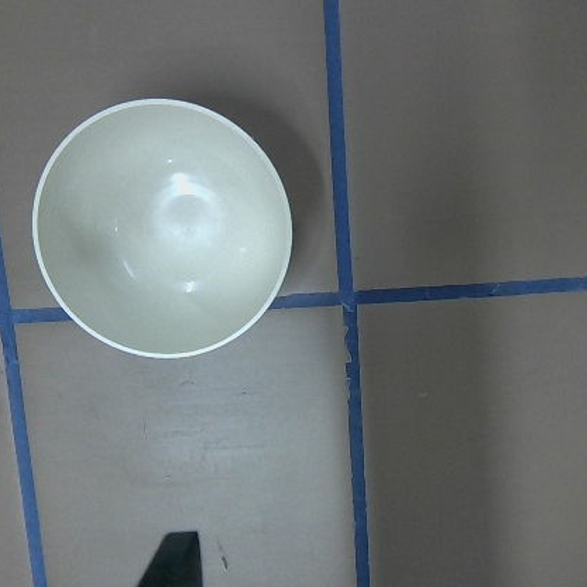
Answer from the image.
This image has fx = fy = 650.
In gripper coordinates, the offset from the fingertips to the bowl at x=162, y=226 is 14.1 centimetres to the left, 8.0 centimetres up and 30.0 centimetres forward.
